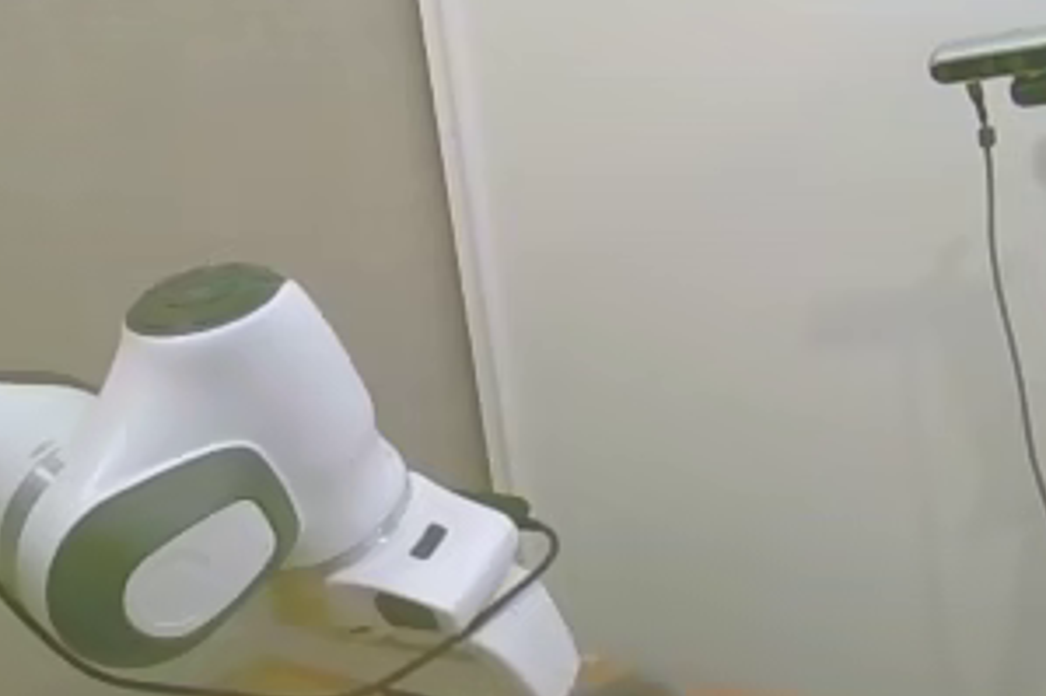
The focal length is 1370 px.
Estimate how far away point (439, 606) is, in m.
0.63
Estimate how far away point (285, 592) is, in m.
0.66
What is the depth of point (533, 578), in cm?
67.0
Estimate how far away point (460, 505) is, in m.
0.67
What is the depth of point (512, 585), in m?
0.66
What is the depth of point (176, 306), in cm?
58.1
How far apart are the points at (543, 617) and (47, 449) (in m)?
0.24
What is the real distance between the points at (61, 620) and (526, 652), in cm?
21.4
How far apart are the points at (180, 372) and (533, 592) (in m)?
0.20
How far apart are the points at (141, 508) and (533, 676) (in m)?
0.21
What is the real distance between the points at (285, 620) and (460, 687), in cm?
10.9
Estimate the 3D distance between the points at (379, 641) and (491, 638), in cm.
8.8
